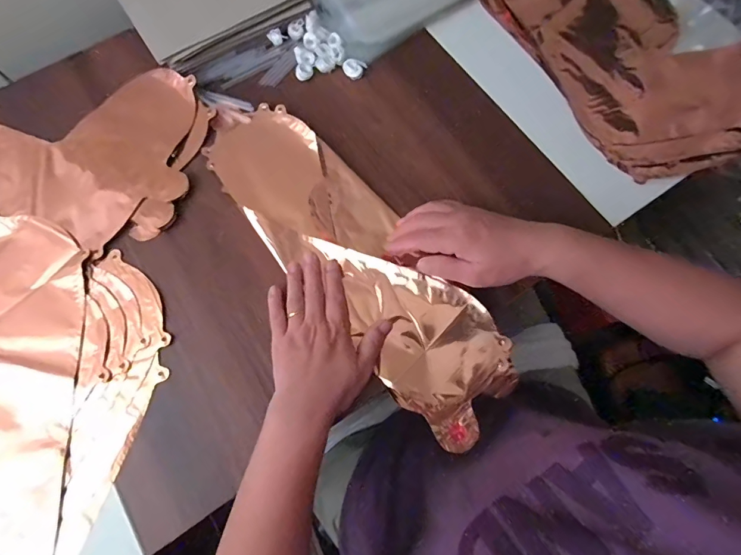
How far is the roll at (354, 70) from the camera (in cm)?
47.1
